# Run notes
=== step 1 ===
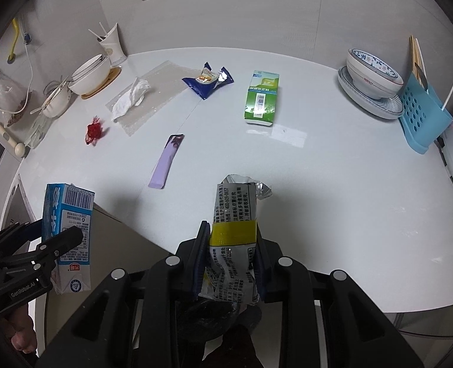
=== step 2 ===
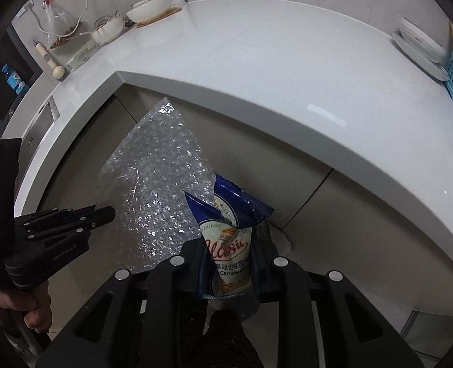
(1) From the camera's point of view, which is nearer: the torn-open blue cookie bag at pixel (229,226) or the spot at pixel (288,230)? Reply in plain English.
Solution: Of the torn-open blue cookie bag at pixel (229,226) and the spot at pixel (288,230), the one in front from the camera's view is the torn-open blue cookie bag at pixel (229,226).
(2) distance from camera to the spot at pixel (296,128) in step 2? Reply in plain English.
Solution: The scene depth at the spot at pixel (296,128) in step 2 is 15.0 cm.
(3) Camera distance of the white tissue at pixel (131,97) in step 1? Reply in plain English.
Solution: The picture puts the white tissue at pixel (131,97) in step 1 at a depth of 33.5 cm.
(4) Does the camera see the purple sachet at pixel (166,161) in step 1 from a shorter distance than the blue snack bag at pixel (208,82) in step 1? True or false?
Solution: true
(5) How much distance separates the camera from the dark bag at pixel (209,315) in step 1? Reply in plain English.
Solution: The distance between the camera and the dark bag at pixel (209,315) in step 1 comes out to 44.3 cm.
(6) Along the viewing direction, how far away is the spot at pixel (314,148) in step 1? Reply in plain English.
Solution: The distance between the camera and the spot at pixel (314,148) in step 1 comes out to 26.1 cm.
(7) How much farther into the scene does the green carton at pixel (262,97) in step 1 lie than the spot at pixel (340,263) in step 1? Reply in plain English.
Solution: The additional distance from the camera to the green carton at pixel (262,97) in step 1, beyond the spot at pixel (340,263) in step 1, is 8.0 cm.
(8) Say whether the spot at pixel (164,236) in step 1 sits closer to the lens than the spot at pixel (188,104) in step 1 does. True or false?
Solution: true
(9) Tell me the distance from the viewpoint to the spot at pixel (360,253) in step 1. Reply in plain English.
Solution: From the lens, the spot at pixel (360,253) in step 1 is about 18.3 cm away.
